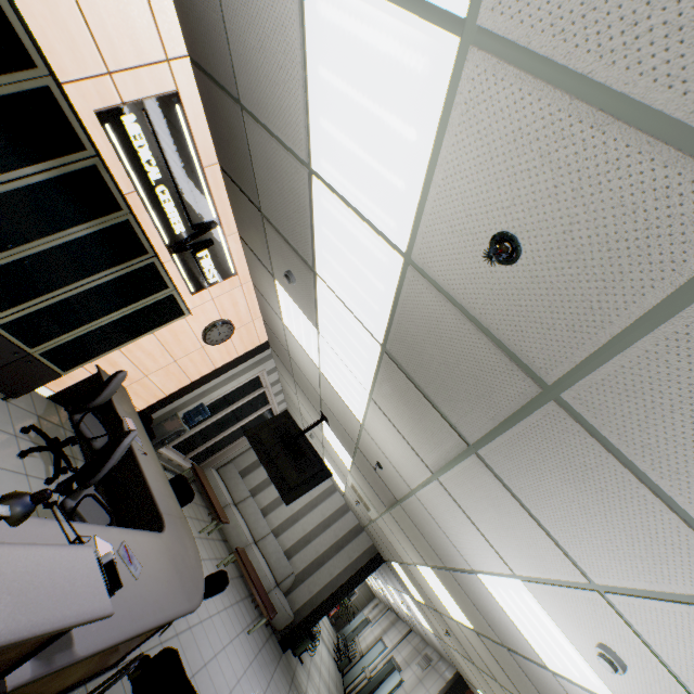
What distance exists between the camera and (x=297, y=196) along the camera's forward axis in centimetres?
272

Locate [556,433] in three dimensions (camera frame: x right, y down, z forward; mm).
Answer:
(1017, 418, 1683)

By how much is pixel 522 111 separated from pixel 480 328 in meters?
0.94

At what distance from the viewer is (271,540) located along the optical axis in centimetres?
980

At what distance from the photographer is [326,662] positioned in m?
13.5

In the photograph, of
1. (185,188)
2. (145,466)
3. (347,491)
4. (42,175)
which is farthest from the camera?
(347,491)

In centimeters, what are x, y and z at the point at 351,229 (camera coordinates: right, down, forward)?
(3, -78, 230)

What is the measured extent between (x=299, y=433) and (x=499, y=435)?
4.13m

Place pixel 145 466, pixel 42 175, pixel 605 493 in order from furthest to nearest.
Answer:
pixel 145 466 → pixel 42 175 → pixel 605 493

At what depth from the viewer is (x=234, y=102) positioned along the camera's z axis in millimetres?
2816

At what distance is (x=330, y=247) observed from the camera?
2.70 metres

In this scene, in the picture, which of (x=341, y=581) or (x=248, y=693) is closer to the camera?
(x=248, y=693)

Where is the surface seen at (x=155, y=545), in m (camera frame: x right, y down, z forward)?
(-1.89, 1.96, 3.42)

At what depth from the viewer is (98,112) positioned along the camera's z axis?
9.84 ft

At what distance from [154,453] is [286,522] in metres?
6.29

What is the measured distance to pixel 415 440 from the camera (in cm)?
325

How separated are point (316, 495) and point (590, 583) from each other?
932cm

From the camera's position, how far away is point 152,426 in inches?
269

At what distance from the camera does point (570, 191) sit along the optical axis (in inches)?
43.1

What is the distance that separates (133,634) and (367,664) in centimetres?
1599

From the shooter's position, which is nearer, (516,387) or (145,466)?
(516,387)

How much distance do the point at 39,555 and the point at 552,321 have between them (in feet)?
7.28

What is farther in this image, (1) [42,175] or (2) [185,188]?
(2) [185,188]
